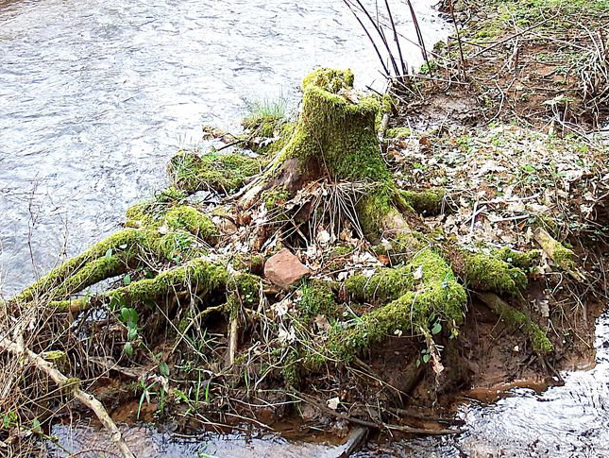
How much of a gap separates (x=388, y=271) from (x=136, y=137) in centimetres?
376

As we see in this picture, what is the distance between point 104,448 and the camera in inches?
162

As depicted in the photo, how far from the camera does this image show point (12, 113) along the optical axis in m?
7.79

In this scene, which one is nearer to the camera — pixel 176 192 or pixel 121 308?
pixel 121 308

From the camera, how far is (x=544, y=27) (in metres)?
8.63

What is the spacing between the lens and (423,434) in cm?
404

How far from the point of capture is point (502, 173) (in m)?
5.61

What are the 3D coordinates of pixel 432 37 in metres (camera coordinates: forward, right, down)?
(9.34, 1.65, -2.46)

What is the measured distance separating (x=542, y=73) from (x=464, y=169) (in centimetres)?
269

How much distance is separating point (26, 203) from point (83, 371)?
233cm

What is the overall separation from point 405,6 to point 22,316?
23.6 feet

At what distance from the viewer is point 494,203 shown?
5289mm

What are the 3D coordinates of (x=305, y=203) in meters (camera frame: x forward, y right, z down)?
(4.99, 0.01, -0.17)

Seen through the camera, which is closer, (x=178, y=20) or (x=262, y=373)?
(x=262, y=373)

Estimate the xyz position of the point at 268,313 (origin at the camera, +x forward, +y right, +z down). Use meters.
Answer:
(4.44, -0.20, 0.49)

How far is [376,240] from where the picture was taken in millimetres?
4848

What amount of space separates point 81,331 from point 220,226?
3.64 feet

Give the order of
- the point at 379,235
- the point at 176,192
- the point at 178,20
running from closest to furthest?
the point at 379,235
the point at 176,192
the point at 178,20

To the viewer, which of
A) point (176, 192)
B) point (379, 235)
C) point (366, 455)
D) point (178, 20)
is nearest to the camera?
point (366, 455)

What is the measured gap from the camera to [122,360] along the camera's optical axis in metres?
4.52

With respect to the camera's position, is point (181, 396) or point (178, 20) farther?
point (178, 20)

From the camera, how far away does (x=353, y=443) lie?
3.99 m

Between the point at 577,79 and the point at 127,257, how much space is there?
5.01 m
